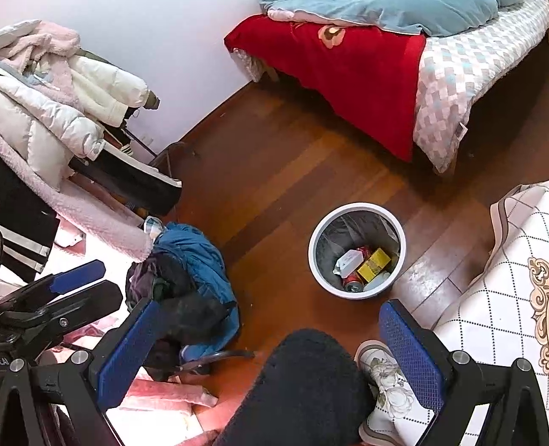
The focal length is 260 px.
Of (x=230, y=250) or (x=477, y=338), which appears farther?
(x=230, y=250)

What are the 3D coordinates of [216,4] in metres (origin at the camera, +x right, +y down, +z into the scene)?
(-0.356, -1.385, 1.198)

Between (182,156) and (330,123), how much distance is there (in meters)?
1.049

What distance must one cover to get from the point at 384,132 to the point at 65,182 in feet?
3.519

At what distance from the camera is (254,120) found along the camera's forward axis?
60.46 inches

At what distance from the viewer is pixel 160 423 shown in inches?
29.18

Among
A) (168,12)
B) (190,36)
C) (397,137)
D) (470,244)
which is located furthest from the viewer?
(190,36)

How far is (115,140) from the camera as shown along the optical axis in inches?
39.14

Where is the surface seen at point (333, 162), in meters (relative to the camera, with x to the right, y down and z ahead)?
(0.257, -0.265, 1.115)

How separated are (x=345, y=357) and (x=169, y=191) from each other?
0.905m

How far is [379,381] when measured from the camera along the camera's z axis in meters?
0.334

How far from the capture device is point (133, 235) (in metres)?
0.757

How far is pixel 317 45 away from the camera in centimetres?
84.4

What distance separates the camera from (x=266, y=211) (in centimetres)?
115.2

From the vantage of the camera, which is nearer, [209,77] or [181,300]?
[181,300]

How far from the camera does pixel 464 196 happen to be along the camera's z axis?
0.775 metres

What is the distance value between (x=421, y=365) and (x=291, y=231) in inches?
38.31

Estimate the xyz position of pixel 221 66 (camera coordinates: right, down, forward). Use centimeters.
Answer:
(-35.3, -107.1, 153.7)

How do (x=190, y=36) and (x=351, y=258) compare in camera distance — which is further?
(x=190, y=36)

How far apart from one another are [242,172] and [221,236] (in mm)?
363

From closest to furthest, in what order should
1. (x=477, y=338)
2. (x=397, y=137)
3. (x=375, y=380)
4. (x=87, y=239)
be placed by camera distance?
(x=477, y=338), (x=375, y=380), (x=397, y=137), (x=87, y=239)

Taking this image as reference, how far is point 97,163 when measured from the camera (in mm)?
751

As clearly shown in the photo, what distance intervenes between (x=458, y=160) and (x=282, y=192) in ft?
2.557
